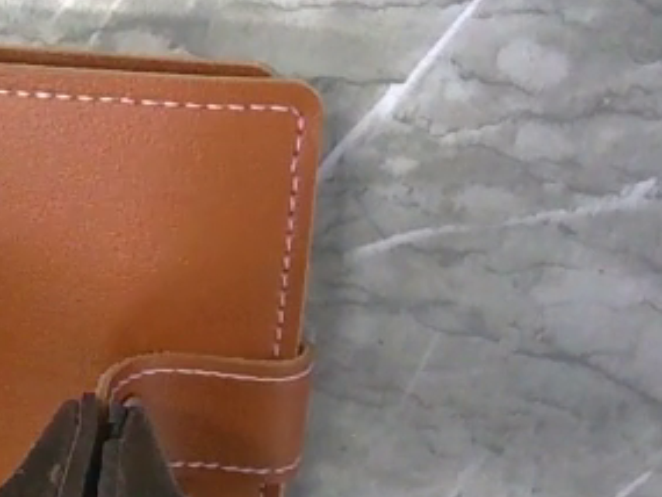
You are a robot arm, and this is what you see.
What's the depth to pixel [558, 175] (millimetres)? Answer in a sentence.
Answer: The distance between the lens and pixel [558, 175] is 163 mm.
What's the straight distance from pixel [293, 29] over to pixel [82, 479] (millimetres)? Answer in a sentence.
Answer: Taking depth into account, pixel [293, 29] and pixel [82, 479] are 78 mm apart.
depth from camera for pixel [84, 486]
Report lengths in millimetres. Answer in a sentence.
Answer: Relative to the camera, pixel [84, 486] sits at a depth of 104 mm.
